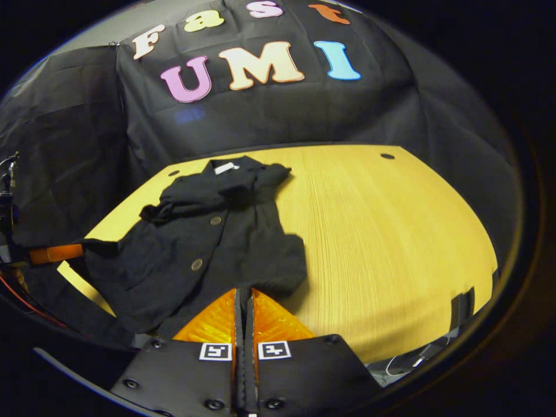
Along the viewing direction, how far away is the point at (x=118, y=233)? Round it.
36 centimetres
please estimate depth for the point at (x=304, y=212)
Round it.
36 centimetres
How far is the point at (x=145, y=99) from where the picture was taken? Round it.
75 centimetres
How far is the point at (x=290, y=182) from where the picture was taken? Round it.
48 centimetres
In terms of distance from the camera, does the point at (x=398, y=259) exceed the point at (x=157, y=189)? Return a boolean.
false
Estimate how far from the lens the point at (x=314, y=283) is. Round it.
23 centimetres
